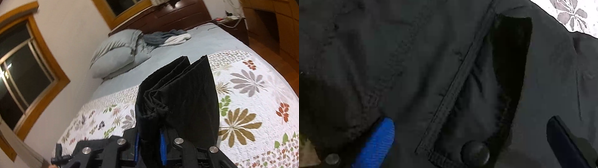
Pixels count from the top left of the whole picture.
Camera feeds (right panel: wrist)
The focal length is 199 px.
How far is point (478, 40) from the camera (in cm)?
14.5
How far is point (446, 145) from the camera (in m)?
0.121
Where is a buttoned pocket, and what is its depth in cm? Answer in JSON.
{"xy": [476, 151], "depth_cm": 12.2}
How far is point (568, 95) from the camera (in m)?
0.189
